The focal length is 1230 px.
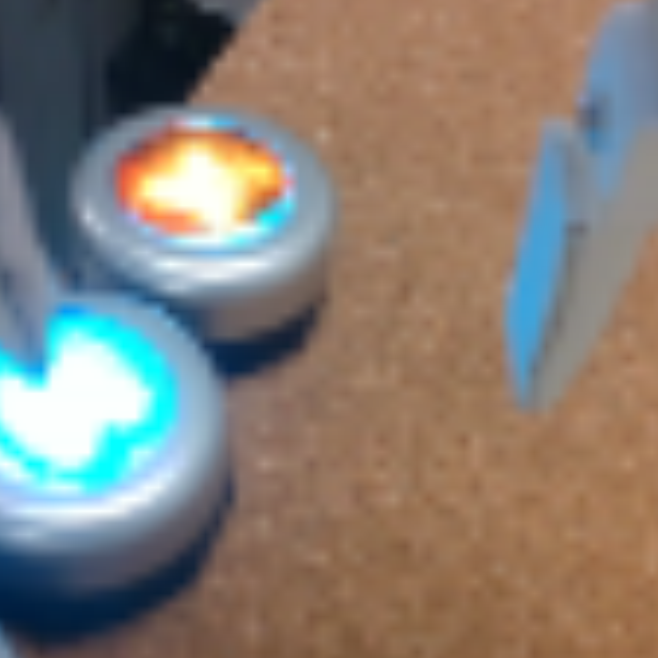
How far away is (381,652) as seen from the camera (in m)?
0.276

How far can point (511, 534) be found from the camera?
0.982 ft

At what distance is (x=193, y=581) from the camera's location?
0.282 m

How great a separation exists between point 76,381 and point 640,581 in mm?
140

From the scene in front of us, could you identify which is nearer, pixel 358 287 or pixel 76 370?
pixel 76 370

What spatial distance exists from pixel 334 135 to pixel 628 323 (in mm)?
109

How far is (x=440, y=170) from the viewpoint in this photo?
0.382 meters

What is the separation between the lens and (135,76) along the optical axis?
158.0 centimetres

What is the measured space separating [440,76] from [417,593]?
0.636 ft

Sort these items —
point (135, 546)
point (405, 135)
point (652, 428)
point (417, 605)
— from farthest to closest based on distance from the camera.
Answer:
point (405, 135), point (652, 428), point (417, 605), point (135, 546)

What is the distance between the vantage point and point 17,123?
156.0 cm

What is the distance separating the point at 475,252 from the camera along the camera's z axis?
0.361 m

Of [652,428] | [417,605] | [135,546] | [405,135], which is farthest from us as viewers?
[405,135]

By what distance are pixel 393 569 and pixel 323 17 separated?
0.704ft

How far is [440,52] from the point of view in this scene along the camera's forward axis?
42.1cm

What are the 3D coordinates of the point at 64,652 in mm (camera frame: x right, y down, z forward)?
(-57, 70, 267)

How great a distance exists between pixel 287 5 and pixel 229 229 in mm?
156

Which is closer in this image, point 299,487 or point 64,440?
point 64,440

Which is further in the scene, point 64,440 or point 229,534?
point 229,534

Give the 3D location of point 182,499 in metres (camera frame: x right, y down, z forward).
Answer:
(-0.031, 0.036, 0.258)

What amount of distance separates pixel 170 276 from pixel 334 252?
0.235 ft

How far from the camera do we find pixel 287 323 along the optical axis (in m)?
0.335

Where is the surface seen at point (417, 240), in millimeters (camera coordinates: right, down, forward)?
(26, -26, 361)
